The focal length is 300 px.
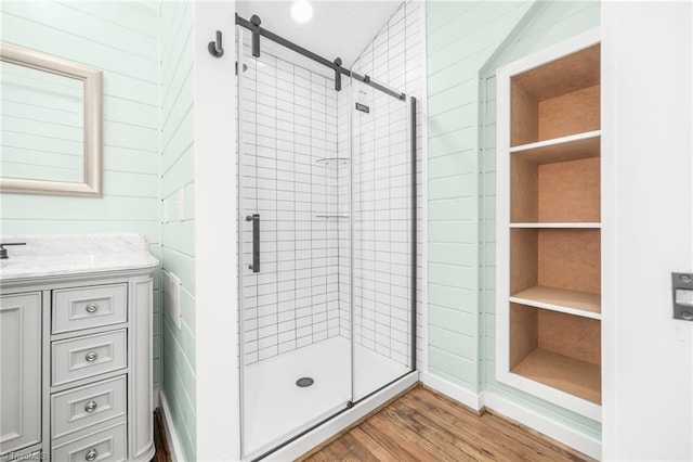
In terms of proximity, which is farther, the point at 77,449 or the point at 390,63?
the point at 390,63

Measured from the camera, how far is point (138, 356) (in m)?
1.31

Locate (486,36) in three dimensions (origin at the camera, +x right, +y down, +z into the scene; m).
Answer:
(0.77, -1.07, 1.66)

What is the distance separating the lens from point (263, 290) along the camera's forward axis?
2.35m

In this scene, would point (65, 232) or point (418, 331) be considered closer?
point (65, 232)

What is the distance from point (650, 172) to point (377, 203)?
1603mm

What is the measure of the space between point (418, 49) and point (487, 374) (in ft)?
6.92

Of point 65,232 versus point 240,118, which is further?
point 65,232

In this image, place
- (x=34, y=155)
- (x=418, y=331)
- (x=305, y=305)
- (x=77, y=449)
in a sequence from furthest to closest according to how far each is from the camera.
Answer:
1. (x=305, y=305)
2. (x=418, y=331)
3. (x=34, y=155)
4. (x=77, y=449)

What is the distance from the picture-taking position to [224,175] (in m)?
1.12

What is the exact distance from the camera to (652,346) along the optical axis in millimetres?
919

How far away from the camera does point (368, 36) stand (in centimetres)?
238

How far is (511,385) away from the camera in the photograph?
5.39 feet

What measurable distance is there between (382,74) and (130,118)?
1.73 meters

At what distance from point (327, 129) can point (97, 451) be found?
2.50 m

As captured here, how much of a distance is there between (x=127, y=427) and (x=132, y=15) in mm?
2191

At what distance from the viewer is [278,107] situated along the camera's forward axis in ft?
7.89

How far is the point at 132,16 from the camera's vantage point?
70.2 inches

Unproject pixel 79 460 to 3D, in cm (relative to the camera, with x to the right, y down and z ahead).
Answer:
(-106, 91, 120)

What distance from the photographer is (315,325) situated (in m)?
2.67

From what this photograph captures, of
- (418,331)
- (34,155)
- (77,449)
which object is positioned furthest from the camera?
(418,331)

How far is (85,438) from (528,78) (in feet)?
8.57

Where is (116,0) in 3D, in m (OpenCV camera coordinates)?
(-1.32, -1.32, 1.73)
